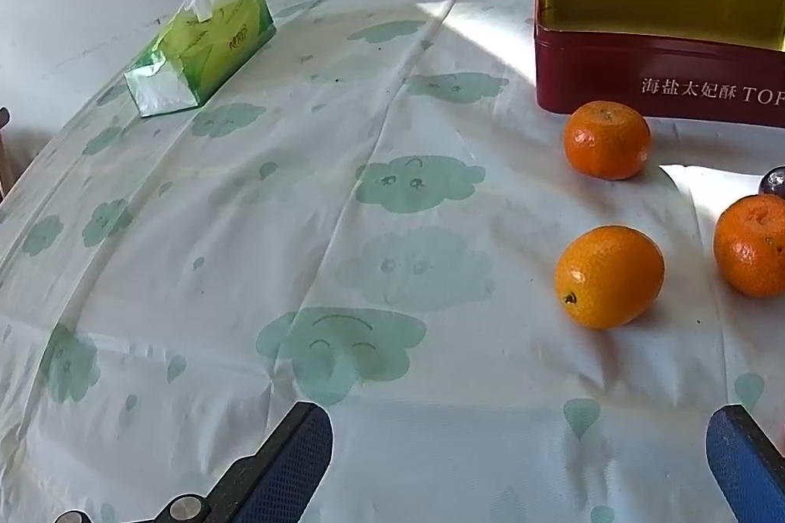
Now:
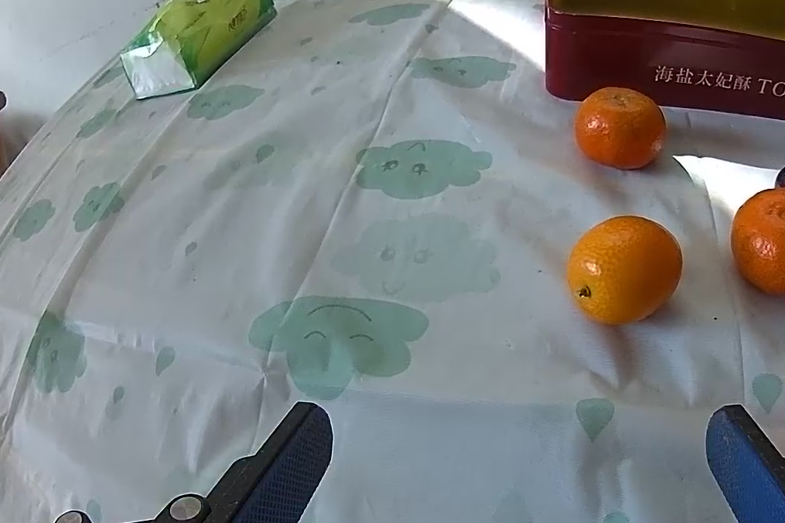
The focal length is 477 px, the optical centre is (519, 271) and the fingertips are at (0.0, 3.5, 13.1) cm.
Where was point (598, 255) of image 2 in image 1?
[582, 263]
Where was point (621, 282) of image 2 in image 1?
[604, 289]
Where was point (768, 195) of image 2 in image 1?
[749, 201]
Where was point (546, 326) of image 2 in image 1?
[538, 333]
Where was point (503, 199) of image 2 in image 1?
[497, 212]
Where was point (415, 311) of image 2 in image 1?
[415, 320]
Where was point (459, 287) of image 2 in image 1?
[456, 297]
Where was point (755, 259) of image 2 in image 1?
[736, 264]
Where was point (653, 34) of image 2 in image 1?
[640, 48]
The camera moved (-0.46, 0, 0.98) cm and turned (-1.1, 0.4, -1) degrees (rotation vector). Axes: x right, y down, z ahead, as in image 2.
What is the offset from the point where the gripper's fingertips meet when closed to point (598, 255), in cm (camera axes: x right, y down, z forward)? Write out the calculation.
In image 1: (582, 263)
Lens distortion: small
Corrected for the turn = (582, 263) rotated by (1.1, -0.4, 1) degrees = (579, 255)
Parallax in x = 579 - 598 = -19 px
Pixels from centre = 579 - 519 = 60 px
Depth = (focal length · move right - pixels from centre · move ahead) / parallax = (477 · (-0.46) - 60 · 0.98) / (-19) = (-219.42 - 58.8) / (-19) = -278.22 / (-19) = 14.6 cm
Right of the camera = (x - centre x) · depth / focal length = (598 - 519) · 14.6 / 477 = 2.4 cm
Down from the camera = (y - centre y) · depth / focal length = (255 - 271) · 14.6 / 477 = -0.5 cm
Offset = (right, down, depth) - fingertips = (2.4, -0.5, 14.6) - (0.0, 3.5, 13.1) = (2.4, -4.0, 1.5) cm
Is that point where the fingertips would close? no
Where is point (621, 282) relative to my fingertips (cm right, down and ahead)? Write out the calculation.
In image 1: (604, 289)
Lens distortion: small
Corrected for the turn = (604, 289) rotated by (1.1, -0.4, 1) degrees = (600, 281)
Parallax in x = 600 - 621 = -21 px
Pixels from centre = 600 - 519 = 81 px
Depth = (focal length · move right - pixels from centre · move ahead) / parallax = (477 · (-0.46) - 81 · 0.98) / (-21) = (-219.42 - 79.38) / (-21) = -298.8 / (-21) = 14.2 cm
Right of the camera = (x - centre x) · depth / focal length = (621 - 519) · 14.2 / 477 = 3.0 cm
Down from the camera = (y - centre y) · depth / focal length = (282 - 271) · 14.2 / 477 = 0.3 cm
Offset = (right, down, depth) - fingertips = (3.0, 0.3, 14.2) - (0.0, 3.5, 13.1) = (3.0, -3.2, 1.1) cm
Is that point where the fingertips would close? no
